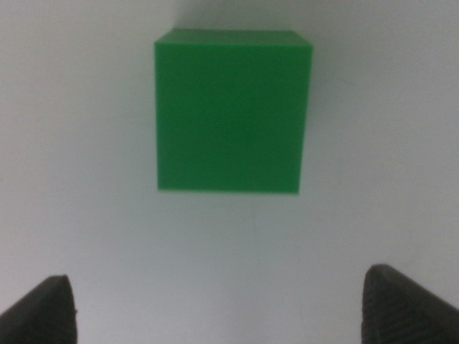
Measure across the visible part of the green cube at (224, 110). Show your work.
Real size ≈ 4.7 cm
Edge pixels: (155, 108), (306, 113)
Size in pixels = √((306 − 155)² + (113 − 108)²) = 151 px
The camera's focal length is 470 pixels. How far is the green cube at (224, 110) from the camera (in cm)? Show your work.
Distance = focal length × real size ÷ size in pixels = 470 × 4.7 ÷ 151 = 14.6 cm
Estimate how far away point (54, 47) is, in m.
0.195
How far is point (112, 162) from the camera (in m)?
0.213
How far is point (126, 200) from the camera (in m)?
0.219
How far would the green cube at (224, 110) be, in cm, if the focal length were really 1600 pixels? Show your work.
Distance = focal length × real size ÷ size in pixels = 1600 × 4.7 ÷ 151 = 49.8 cm
